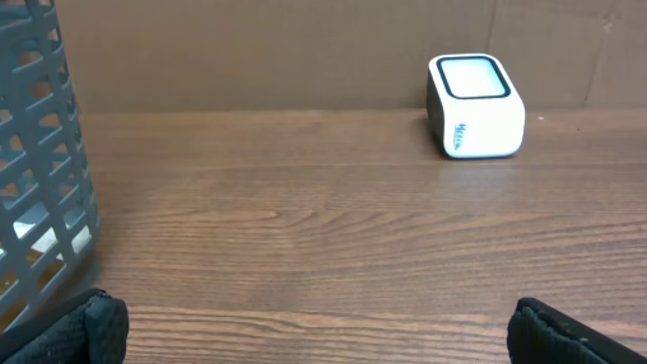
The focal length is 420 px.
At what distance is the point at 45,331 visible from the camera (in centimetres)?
7.1

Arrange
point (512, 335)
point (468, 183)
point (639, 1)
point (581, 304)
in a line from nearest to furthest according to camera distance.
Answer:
point (512, 335)
point (581, 304)
point (468, 183)
point (639, 1)

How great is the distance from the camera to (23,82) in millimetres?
226

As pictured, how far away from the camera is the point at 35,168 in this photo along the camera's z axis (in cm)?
24.5

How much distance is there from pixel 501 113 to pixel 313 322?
0.308 m

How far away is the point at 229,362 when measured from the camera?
0.274 metres

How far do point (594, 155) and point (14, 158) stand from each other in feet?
1.797

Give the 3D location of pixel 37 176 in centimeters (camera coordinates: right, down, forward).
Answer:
(-17.6, -0.3, 24.8)

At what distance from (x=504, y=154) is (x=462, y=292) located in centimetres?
22.1

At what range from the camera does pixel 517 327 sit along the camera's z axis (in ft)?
0.312

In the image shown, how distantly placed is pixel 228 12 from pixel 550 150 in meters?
0.462

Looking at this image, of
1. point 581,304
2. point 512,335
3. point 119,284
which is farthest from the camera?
point 119,284

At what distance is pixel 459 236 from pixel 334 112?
0.303 metres

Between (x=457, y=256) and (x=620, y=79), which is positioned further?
(x=620, y=79)

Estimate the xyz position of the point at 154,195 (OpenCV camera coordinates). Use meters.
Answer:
(-0.183, 0.014, 0.444)

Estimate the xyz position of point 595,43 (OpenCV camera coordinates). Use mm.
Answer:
(362, -184, 550)

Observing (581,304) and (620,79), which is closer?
(581,304)

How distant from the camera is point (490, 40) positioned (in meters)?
0.560

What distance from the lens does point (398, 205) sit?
1.351 feet

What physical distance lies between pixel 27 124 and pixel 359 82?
17.89 inches

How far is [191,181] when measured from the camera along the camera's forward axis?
1.521ft

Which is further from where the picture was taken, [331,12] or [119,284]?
[331,12]

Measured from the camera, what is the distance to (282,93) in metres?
0.636
